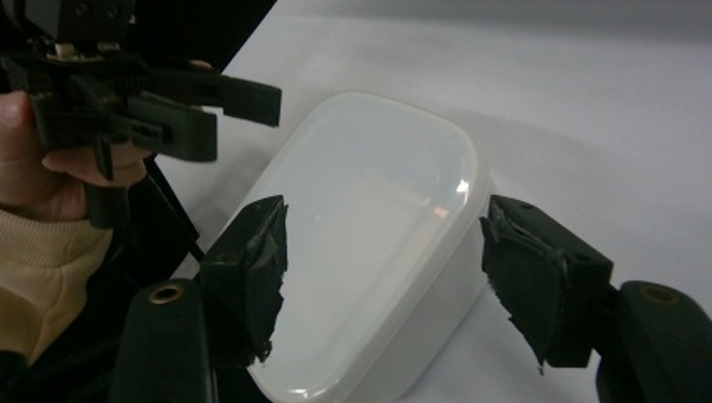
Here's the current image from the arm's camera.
Input: What's the camera depth reading for the spot at pixel (603, 138)? Roughly is fine.
Output: Roughly 167 mm.
Input: How far back from the lens is the spot at pixel (600, 31)? Roughly is fine.
Output: Roughly 191 mm.
Input: Distance from camera to the spot at pixel (284, 155): does it exceed 99 mm? Yes or no?
Output: Yes.
Input: Depth check: which is nearer the camera, the spot at pixel (531, 103) or the spot at pixel (370, 103)?
Output: The spot at pixel (370, 103).
Input: i need the depth for the spot at pixel (398, 32)
Roughly is fine.
Output: Roughly 291 mm.
Input: How much distance separates the camera from the spot at pixel (331, 331)? Roughly is fine.
Output: Roughly 130 mm.
